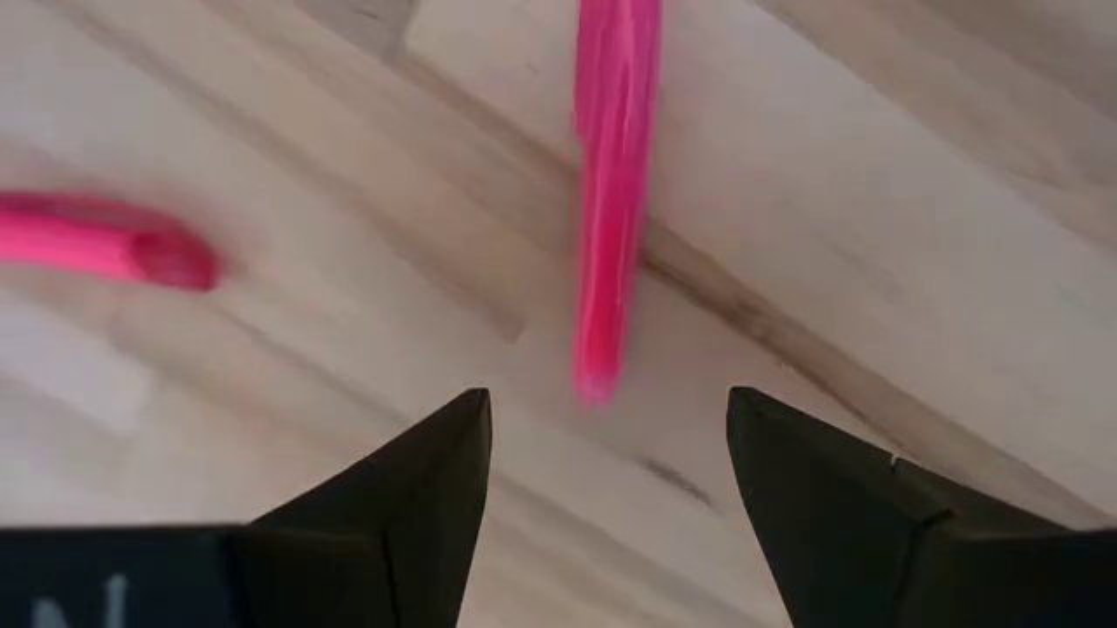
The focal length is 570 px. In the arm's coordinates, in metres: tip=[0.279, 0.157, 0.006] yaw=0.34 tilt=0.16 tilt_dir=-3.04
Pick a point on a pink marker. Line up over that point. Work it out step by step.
Pink marker: pixel (79, 234)
Going straight down, the gripper lands at: (620, 383)
Gap right in the image ~ -0.118 m
Gap up in the image ~ 0.032 m
Image right, in the arm's axes = (cos(yaw), sin(yaw)) = (cos(0.34), sin(0.34)) = (0.943, 0.333)
Image up, in the arm's axes = (-sin(yaw), cos(yaw)) = (-0.333, 0.943)
Move = gap right * image right + gap up * image up = -0.118 * (0.943, 0.333) + 0.032 * (-0.333, 0.943) = (-0.122, -0.009) m
Target = tip + move = (0.279, 0.157) + (-0.122, -0.009) = (0.157, 0.148) m
Length of the move = sqrt((-0.122)**2 + (-0.009)**2) = 0.122 m
Lined up before the move (within 0.02 m)? 0.122 >= 0.02, so no
